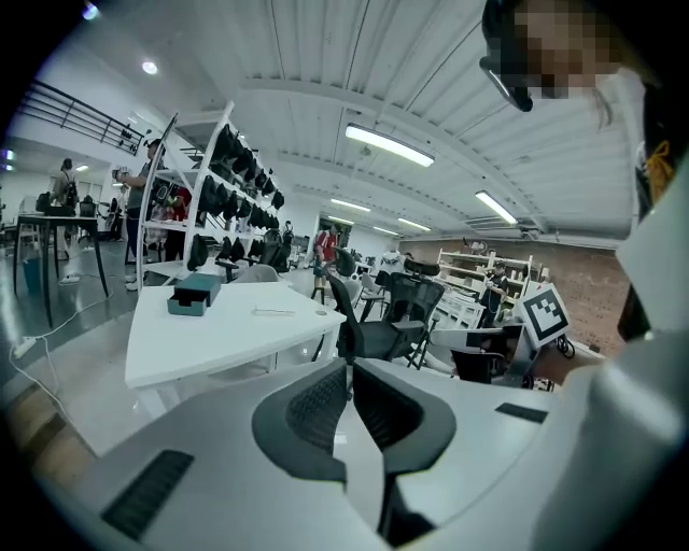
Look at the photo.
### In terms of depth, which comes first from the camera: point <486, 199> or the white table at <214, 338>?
white table at <214, 338>

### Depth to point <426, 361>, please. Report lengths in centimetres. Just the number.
109.2

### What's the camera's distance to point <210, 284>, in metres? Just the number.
0.563

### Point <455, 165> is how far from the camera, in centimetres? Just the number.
208.3

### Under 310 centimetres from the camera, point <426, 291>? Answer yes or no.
Yes.

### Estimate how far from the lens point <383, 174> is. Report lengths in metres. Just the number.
3.223

